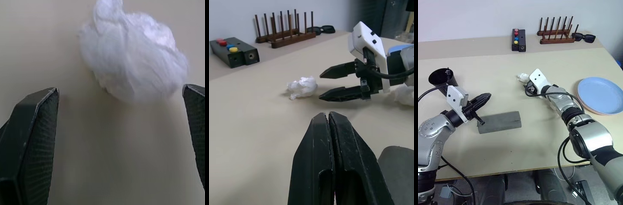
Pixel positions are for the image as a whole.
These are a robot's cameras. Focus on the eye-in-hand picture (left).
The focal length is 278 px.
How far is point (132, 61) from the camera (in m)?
0.102
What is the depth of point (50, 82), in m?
0.116
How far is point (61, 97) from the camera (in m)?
0.114
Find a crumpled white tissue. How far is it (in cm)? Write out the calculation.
Position in the image: (132, 54)
Edges: (89, 21), (176, 90)
Span in the image = √((176 − 89)² + (90 − 21)²) = 111 px
True span ≈ 4.3 cm
Distance from the camera = focal length × true span ÷ span in the image = 278 × 4.3 ÷ 111 = 10.8 cm
